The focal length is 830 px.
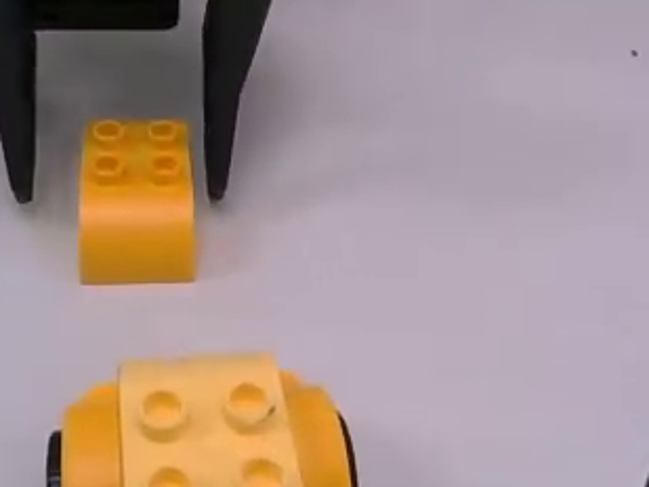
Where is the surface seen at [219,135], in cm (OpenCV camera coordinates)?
(-3.1, -3.2, 23.9)

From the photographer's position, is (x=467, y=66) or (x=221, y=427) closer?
(x=221, y=427)

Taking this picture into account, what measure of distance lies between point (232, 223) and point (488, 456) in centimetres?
9.8

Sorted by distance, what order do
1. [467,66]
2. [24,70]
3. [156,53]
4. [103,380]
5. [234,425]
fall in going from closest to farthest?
[234,425] → [103,380] → [24,70] → [156,53] → [467,66]

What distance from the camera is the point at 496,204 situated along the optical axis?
0.891 ft

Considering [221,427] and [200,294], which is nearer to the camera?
[221,427]

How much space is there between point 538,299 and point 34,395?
141mm

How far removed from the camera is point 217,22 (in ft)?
0.757

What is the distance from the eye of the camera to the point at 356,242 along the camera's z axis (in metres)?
0.250

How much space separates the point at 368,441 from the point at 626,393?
0.235 ft

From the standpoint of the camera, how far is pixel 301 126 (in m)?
0.288

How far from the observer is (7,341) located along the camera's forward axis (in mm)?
205

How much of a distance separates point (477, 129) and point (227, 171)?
0.102 meters

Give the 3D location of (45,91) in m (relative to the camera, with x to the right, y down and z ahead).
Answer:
(-0.100, -0.054, 0.284)

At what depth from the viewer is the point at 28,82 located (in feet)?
0.740

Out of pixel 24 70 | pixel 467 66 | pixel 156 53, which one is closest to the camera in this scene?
pixel 24 70

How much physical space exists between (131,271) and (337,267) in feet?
0.194

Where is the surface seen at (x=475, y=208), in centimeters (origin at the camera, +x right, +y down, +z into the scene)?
(4.7, -1.1, 26.9)

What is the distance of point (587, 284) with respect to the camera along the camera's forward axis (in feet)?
0.823

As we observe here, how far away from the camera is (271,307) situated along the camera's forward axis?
22.7 centimetres

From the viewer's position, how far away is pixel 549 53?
0.347 m

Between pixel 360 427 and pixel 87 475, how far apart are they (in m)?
0.075

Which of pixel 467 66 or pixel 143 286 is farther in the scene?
pixel 467 66
